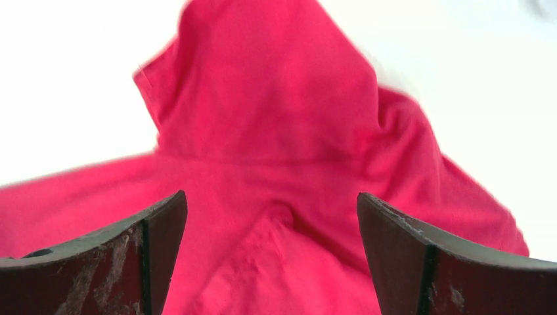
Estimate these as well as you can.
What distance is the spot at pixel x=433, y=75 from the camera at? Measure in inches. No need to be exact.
about 8 in
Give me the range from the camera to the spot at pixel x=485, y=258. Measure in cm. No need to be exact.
about 7 cm
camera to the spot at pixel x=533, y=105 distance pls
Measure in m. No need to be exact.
about 0.19 m
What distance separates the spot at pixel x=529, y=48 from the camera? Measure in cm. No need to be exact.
about 19 cm
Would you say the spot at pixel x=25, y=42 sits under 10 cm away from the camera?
no
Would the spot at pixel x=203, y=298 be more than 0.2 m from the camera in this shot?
yes
